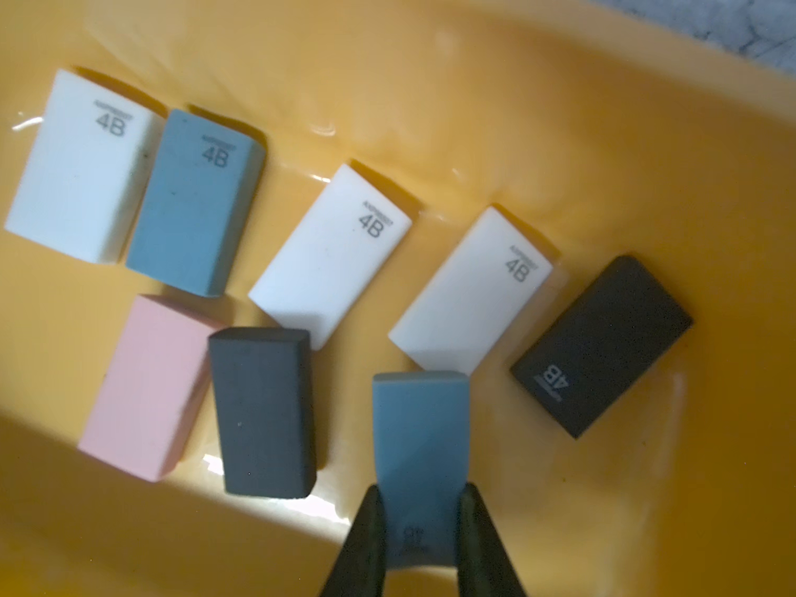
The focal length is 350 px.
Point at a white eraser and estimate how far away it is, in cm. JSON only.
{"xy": [86, 172], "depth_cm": 9.6}
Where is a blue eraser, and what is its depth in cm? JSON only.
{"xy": [209, 161], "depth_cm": 9.7}
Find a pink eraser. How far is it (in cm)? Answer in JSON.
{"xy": [153, 388], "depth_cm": 10.0}
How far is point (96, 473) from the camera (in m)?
0.113
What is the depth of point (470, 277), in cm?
9.7
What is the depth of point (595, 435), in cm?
11.2
